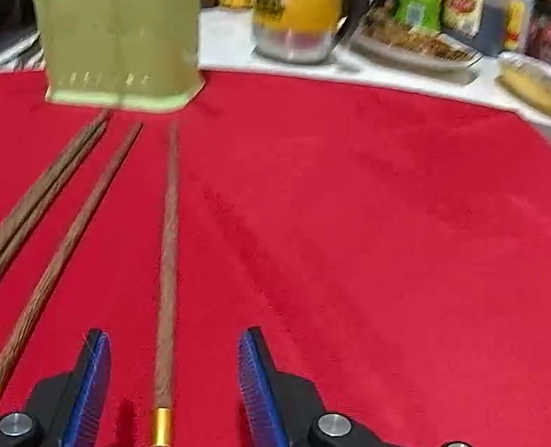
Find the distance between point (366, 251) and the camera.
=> Roughly 230 mm.
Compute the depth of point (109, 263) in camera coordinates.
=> Roughly 200 mm.
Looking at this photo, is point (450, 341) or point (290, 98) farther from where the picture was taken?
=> Point (290, 98).
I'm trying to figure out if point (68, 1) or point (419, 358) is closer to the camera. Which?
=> Point (419, 358).
